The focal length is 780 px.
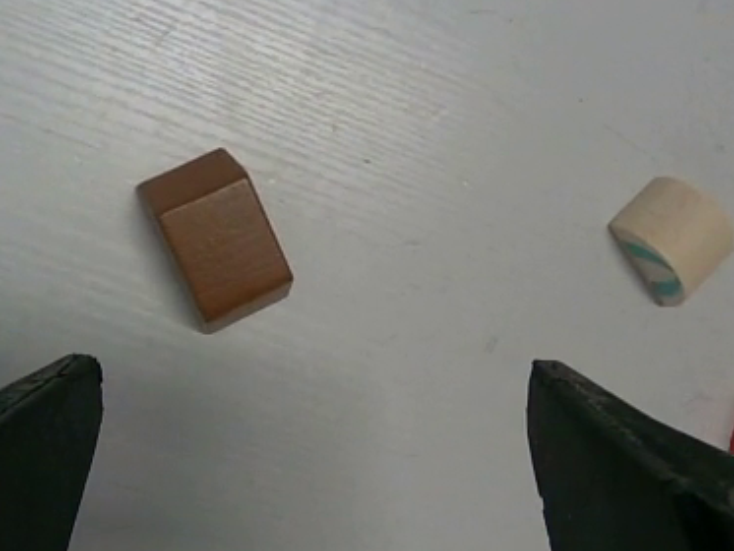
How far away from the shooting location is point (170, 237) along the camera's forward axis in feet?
0.719

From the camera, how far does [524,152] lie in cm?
28.0

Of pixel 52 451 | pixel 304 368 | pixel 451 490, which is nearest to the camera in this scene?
pixel 52 451

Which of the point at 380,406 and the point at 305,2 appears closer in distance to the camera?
the point at 305,2

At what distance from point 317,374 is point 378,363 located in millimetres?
22

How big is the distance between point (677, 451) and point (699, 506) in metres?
0.018

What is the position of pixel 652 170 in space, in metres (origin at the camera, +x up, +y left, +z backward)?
(0.040, -0.109, -0.299)

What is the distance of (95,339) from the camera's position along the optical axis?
9.33 inches

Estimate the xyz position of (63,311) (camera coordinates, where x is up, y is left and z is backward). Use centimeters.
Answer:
(-1.1, 9.3, -23.3)

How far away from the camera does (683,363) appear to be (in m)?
0.316

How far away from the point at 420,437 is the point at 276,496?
5.6 centimetres

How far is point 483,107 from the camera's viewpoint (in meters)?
0.272

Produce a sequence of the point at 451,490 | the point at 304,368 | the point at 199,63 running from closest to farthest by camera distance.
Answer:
the point at 199,63 < the point at 304,368 < the point at 451,490

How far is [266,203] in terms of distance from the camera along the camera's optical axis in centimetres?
25.0

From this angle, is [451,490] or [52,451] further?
[451,490]

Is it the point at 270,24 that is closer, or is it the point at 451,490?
the point at 270,24

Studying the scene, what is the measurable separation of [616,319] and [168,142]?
18.0cm

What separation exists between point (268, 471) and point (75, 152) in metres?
0.121

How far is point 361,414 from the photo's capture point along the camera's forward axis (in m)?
0.270

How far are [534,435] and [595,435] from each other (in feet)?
0.121

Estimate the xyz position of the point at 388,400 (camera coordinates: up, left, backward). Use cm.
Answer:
(-4.4, -0.7, -27.3)

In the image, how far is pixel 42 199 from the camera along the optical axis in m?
0.227

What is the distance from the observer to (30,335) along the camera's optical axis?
23.0cm
